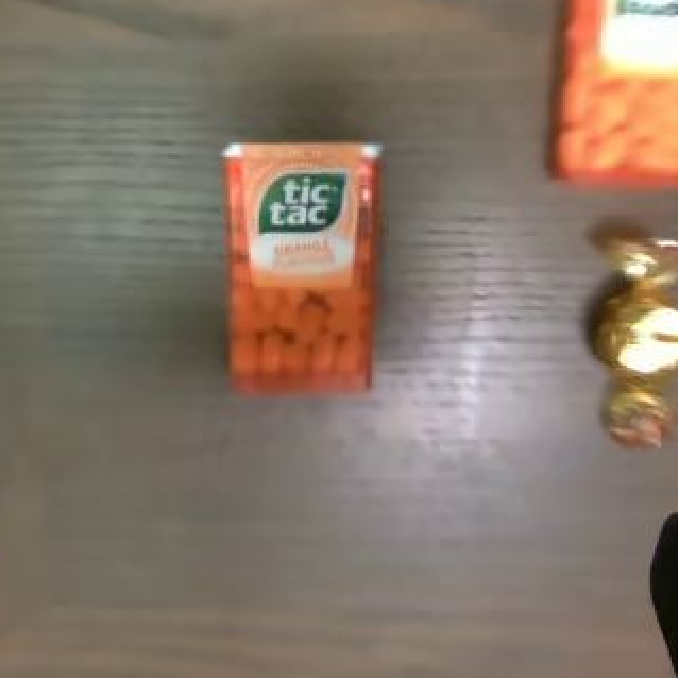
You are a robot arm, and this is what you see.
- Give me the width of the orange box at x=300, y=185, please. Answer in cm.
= 3.6
